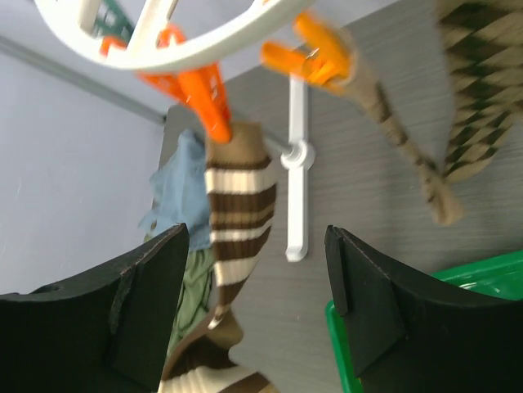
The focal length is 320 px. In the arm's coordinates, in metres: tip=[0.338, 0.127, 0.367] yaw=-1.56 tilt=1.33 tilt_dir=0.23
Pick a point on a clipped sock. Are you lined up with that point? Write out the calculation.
Clipped sock: pixel (241, 205)
Going straight down, the gripper lands at: (441, 289)
Offset right in the picture ≈ -0.044 m
Offset up in the picture ≈ 0.033 m
Picture right, in the arm's axes = (cos(yaw), sin(yaw)) = (cos(-1.56), sin(-1.56)) = (0.011, -1.000)
Picture up, in the arm's axes = (-sin(yaw), cos(yaw)) = (1.000, 0.011)
Move = offset right × picture right + offset up × picture up = -0.044 × (0.011, -1.000) + 0.033 × (1.000, 0.011) = (0.033, 0.044) m
New position = tip + move = (0.338, 0.127) + (0.033, 0.044) = (0.371, 0.171) m
Distance to move = √(0.033² + 0.044²) = 0.055 m
Lined up (within 0.02 m)? 0.055 ≥ 0.02, so no
